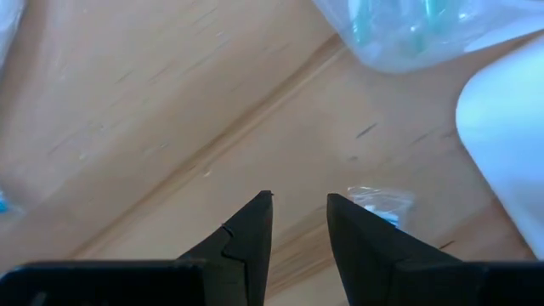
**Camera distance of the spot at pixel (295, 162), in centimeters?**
13 centimeters or so.

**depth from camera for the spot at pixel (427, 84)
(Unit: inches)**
I'd estimate 5 inches.

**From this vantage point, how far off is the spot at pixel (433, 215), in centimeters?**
It's roughly 12 centimeters from the lens.

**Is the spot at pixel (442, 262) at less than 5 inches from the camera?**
Yes

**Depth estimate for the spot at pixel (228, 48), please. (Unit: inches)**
About 5 inches from the camera.

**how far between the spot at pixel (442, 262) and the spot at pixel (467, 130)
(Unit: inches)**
3 inches or so.

